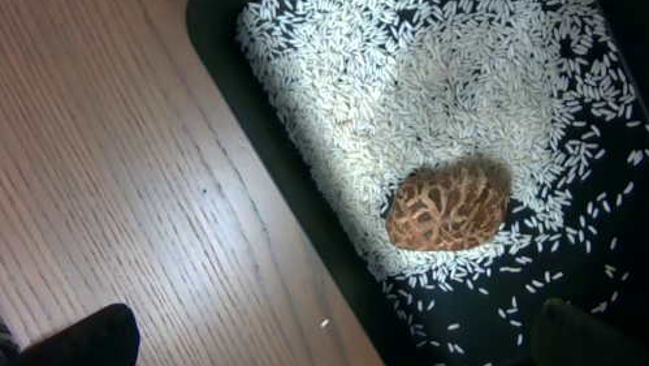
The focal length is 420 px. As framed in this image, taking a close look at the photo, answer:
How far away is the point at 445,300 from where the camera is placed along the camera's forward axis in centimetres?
24.1

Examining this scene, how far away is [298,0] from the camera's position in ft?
0.702

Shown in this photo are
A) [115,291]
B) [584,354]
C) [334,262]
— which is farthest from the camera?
[115,291]

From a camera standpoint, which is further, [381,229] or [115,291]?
[115,291]

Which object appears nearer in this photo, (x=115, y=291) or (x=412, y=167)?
(x=412, y=167)

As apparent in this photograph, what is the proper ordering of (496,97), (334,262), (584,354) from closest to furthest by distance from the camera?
(584,354) < (496,97) < (334,262)

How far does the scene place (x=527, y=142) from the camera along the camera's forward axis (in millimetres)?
217

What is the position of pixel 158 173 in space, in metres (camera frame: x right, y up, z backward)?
(-0.095, 0.005, -0.244)

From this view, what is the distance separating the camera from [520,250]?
0.756 feet

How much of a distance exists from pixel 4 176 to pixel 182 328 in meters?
0.140

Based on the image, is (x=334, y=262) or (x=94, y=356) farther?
(x=334, y=262)

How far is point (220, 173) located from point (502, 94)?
0.158 m

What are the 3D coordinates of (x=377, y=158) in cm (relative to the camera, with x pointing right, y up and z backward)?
(2.9, 1.3, -22.6)

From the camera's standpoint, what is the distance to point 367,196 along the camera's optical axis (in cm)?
23.2

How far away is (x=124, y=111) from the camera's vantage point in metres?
0.238

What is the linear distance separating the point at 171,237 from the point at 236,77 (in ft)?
0.336

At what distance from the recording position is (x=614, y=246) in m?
0.225

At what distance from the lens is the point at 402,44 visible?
8.39 inches

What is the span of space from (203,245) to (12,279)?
12.8cm

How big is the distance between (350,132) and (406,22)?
0.062 m

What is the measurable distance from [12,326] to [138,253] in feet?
0.343

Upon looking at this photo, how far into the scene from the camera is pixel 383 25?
0.212 m

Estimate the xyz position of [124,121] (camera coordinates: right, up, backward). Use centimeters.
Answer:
(-11.3, 3.4, -23.9)
